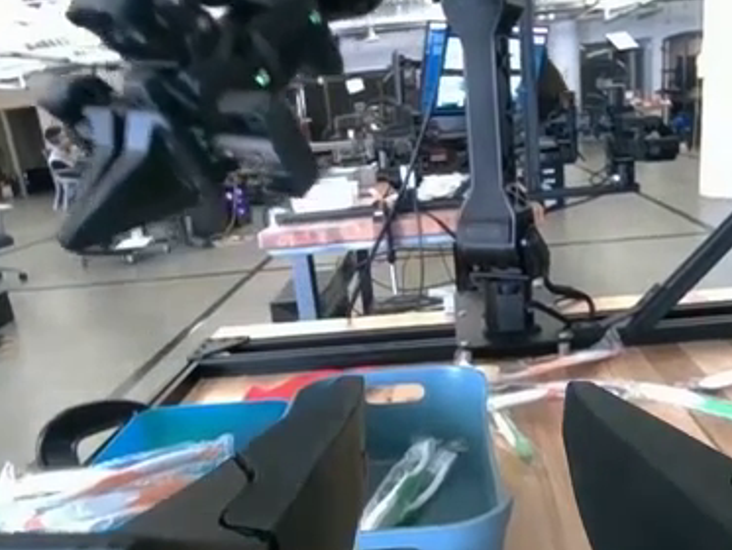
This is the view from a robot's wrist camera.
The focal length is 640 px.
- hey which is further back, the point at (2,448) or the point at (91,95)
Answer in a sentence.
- Between the point at (2,448) and the point at (91,95), the one lying at greater depth is the point at (2,448).
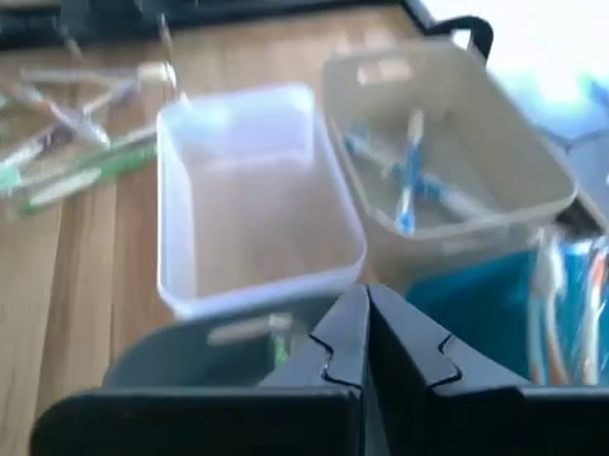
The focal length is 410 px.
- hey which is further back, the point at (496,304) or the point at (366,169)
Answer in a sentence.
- Between the point at (496,304) and the point at (366,169), the one lying at greater depth is the point at (366,169).
